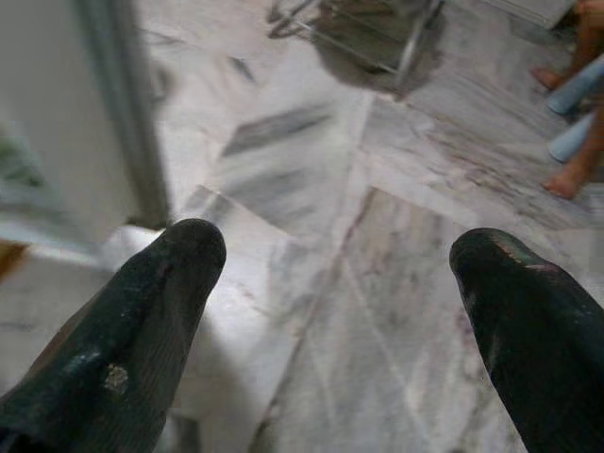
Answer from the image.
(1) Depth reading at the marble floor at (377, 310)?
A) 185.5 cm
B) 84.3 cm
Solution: B)
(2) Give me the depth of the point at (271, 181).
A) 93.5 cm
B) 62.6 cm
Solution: A)
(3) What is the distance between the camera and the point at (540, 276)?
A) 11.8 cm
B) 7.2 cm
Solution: B)
